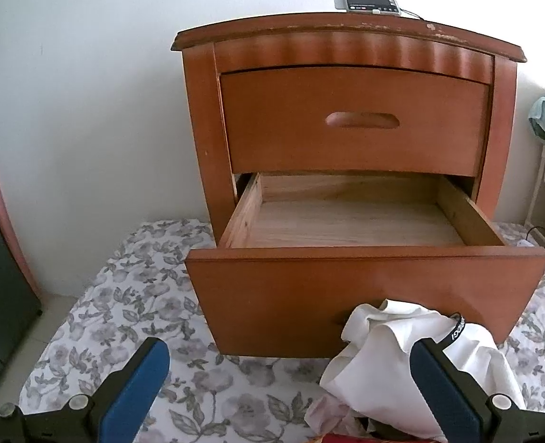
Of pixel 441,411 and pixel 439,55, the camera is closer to pixel 441,411.
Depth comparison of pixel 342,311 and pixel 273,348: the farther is pixel 273,348.
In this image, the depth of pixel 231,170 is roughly 0.384 metres.
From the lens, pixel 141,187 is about 0.867 metres away.
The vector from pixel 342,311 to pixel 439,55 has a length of 0.309 metres.
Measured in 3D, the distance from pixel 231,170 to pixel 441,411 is 0.360 metres.
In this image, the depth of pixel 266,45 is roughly 0.287 metres.
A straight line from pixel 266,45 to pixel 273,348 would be 0.335 metres long.
